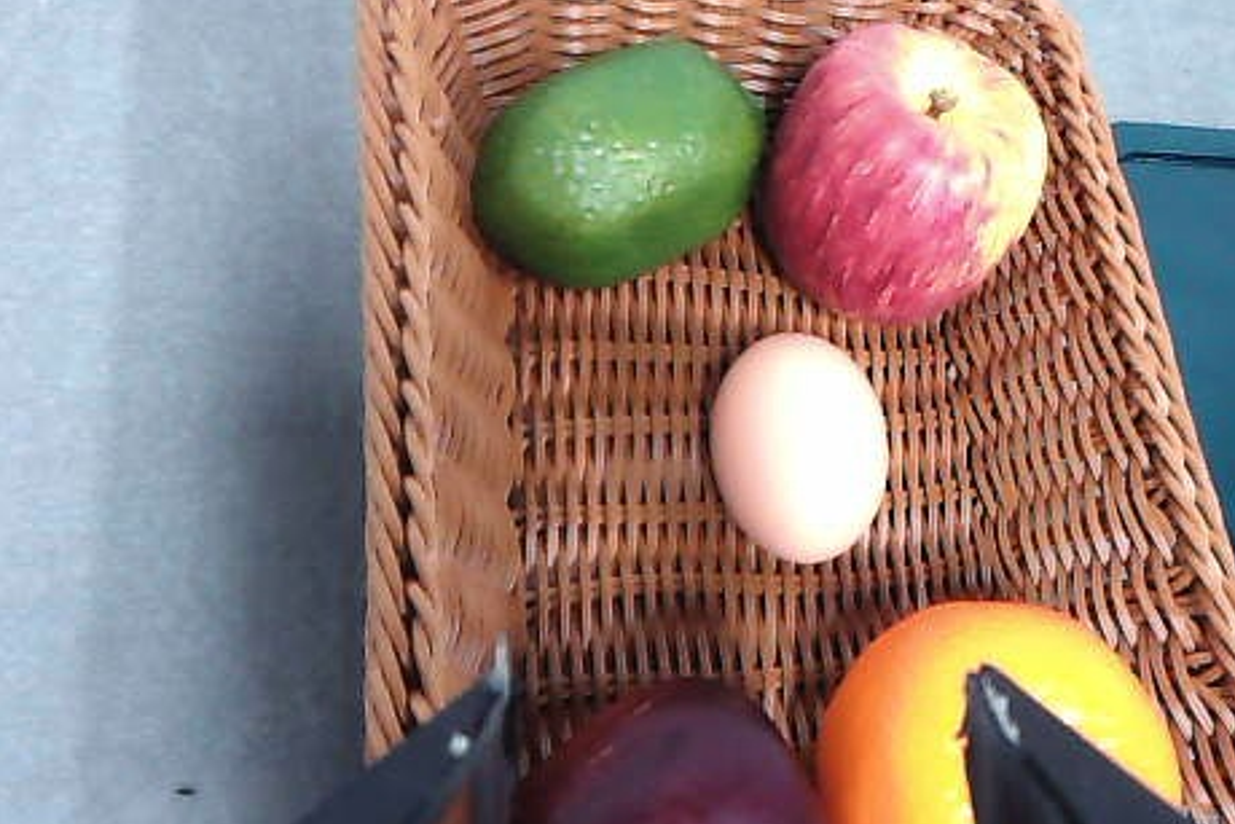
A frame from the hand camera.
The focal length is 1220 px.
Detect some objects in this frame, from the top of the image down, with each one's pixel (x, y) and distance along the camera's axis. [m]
- red apple: [906, 162], 0.295 m
- green avocado: [613, 167], 0.290 m
- egg: [798, 446], 0.290 m

